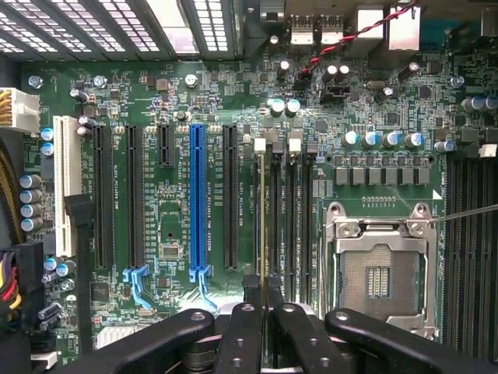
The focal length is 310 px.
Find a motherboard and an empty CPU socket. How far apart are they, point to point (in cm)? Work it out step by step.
Motherboard: pixel (171, 109), depth ≈ 19.6 cm
Empty CPU socket: pixel (379, 269), depth ≈ 19.7 cm
Difference in the image plane ≈ 16.9 cm
Depth difference = 19.7 − 19.6 = 0.1 cm
Total distance = √(difference in the image plane² + depth difference²) = √(16.9² + 0.1²) = 16.9 cm
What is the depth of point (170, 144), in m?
0.190
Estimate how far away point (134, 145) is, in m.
0.189
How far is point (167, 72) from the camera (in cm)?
19.5
